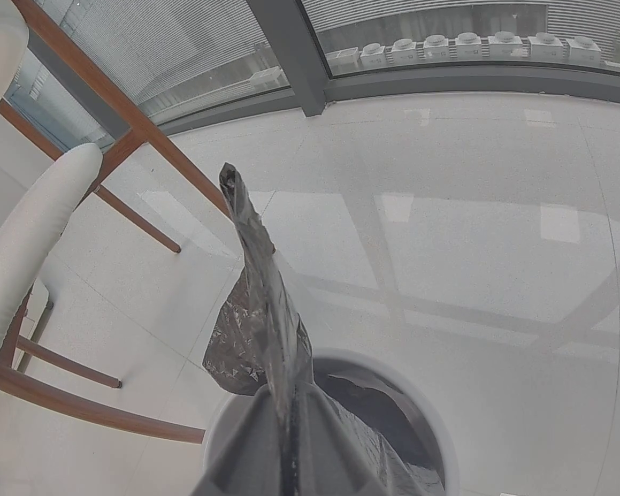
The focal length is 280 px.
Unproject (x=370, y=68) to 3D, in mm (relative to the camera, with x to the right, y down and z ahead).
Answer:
(211, -600, 827)

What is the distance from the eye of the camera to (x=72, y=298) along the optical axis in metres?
0.973

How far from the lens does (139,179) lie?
1.303m

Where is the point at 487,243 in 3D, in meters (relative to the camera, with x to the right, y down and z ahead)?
(0.330, -0.008, 0.469)

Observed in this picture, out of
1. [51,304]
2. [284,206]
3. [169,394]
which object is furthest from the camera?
[51,304]

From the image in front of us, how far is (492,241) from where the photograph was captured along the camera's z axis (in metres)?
0.467

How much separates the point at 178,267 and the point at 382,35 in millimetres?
953

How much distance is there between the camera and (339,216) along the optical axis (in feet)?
2.128

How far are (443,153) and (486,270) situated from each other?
316 mm

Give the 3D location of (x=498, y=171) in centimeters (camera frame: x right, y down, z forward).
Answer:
(41.5, -16.5, 53.4)

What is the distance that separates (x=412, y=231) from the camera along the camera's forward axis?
54.7 centimetres

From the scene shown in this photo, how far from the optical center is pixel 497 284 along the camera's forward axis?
426 mm

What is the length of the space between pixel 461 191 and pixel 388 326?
324 mm

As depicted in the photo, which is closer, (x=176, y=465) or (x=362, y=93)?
(x=176, y=465)

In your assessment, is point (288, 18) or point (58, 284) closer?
point (288, 18)

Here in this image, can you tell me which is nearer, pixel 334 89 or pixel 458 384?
pixel 458 384

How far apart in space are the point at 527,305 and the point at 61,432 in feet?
4.170

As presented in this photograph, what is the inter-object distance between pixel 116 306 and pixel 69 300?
45.9 cm

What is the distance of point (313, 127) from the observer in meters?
0.901

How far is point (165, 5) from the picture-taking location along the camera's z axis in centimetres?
79.7

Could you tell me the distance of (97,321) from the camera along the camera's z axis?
808 mm

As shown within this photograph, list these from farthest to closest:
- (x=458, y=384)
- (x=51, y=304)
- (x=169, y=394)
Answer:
(x=51, y=304) → (x=169, y=394) → (x=458, y=384)

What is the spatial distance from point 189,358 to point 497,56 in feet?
3.842
